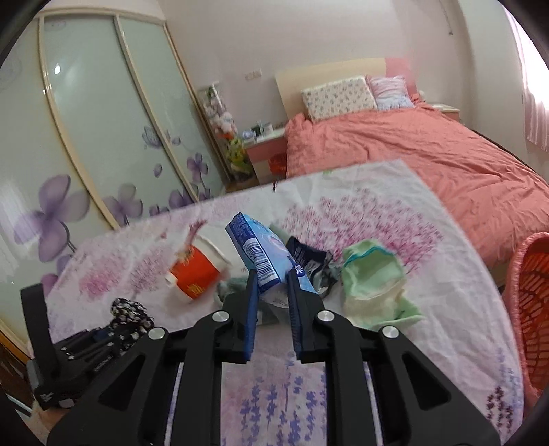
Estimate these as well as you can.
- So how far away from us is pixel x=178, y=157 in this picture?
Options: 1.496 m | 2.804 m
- 1.496 m
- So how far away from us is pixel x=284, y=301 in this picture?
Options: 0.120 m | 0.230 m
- 0.120 m
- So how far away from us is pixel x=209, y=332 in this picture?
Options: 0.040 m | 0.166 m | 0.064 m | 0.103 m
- 0.064 m
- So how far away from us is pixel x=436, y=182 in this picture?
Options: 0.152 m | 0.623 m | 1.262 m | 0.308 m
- 0.623 m
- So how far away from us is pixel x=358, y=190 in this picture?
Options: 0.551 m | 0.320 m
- 0.320 m
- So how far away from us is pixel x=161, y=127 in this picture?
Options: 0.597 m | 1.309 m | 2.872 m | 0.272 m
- 1.309 m
